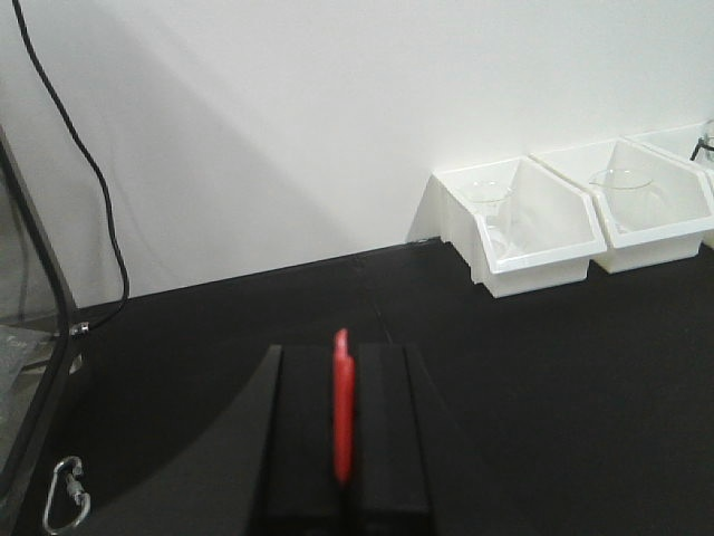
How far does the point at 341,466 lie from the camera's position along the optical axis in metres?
0.082

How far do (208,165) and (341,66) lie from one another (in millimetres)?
243

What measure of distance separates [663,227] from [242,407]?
2.511 ft

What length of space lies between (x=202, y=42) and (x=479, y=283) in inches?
19.78

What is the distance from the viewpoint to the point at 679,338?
62.7 cm

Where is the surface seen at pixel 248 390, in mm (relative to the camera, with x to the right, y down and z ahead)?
(-17, 26, 98)

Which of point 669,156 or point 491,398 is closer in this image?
point 491,398

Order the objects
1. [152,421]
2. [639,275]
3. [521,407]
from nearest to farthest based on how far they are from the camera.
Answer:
[521,407]
[152,421]
[639,275]

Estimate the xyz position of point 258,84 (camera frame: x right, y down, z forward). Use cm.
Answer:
(-12.3, -22.7, 77.8)

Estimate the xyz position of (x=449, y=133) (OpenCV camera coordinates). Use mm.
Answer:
(161, -173, 855)

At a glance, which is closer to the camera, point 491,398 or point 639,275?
point 491,398

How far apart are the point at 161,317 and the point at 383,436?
78.9cm

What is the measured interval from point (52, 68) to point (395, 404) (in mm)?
790

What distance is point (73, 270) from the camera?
0.851m

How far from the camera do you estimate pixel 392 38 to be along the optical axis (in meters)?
0.778

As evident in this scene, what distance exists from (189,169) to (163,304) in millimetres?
214

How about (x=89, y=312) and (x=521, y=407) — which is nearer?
(x=521, y=407)

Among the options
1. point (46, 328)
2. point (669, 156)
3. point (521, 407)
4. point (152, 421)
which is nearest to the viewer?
point (521, 407)

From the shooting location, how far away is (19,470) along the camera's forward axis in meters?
0.507

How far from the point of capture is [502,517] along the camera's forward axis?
0.071m

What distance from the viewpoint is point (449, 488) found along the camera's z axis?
0.074m

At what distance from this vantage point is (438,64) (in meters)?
0.805

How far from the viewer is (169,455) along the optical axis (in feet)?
1.887
